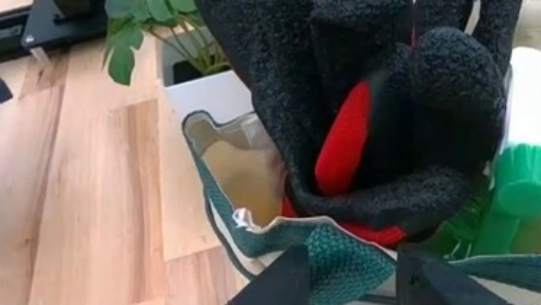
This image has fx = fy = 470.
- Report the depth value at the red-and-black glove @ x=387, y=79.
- About 0.127 meters.
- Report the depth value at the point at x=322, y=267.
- About 0.110 meters.
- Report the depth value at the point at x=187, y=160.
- About 0.380 meters.
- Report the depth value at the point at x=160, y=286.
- About 0.307 meters.
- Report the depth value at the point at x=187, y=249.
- About 0.323 meters.
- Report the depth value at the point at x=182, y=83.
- About 0.341 meters.
